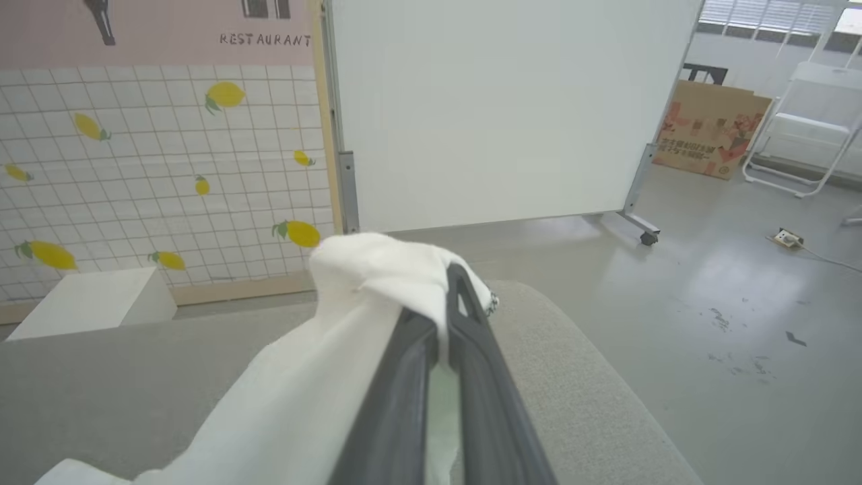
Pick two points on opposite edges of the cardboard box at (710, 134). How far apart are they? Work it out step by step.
Real size ≈ 50.9 cm
Edge pixels: (701, 174), (723, 86)
Apparent size = sqrt((723 - 701)^2 + (174 - 86)^2) = 91 px
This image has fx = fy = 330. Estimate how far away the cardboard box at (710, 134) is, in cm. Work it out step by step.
Distance = focal length * real size / apparent size = 330 * 50.9 / 91 = 184.6 cm
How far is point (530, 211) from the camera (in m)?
1.260
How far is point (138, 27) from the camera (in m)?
0.592
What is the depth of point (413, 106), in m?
0.949
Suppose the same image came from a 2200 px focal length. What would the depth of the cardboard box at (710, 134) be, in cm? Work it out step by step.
Distance = focal length * real size / apparent size = 2200 * 50.9 / 91 = 1230.5 cm
